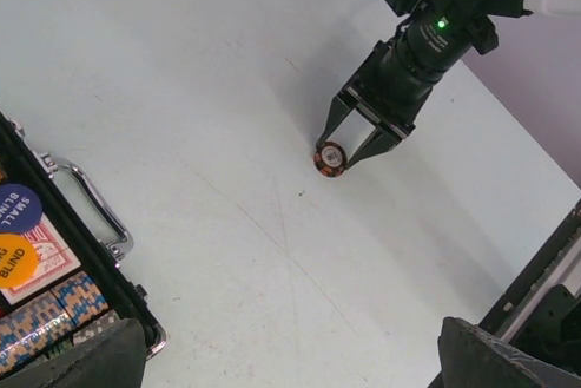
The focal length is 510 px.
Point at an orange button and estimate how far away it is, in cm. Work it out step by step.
Location: (7, 260)
Edges: (5, 234), (5, 287)
Apparent span = 287 − 234 = 53 px
Real span ≈ 4.7 cm
Depth = focal length × real span ÷ apparent span = 510 × 4.7 ÷ 53 = 45.2 cm
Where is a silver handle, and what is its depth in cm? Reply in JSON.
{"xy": [55, 164], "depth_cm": 48.5}
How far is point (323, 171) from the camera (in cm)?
59.6
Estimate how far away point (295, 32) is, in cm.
65.8
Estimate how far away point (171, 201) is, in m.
0.525
